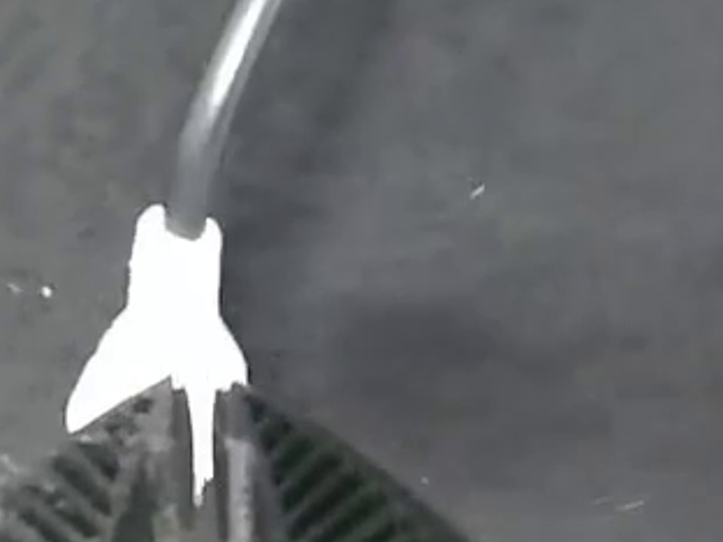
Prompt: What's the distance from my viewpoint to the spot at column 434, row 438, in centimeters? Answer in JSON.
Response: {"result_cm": 15.1}

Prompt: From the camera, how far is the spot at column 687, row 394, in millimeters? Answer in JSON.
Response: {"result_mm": 149}

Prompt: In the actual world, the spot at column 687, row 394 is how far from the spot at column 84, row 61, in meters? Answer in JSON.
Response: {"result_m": 0.092}

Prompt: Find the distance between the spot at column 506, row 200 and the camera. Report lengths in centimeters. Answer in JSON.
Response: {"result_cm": 13.5}

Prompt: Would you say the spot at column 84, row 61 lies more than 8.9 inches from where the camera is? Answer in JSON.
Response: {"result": false}

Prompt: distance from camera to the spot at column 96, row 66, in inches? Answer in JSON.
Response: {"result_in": 4.9}

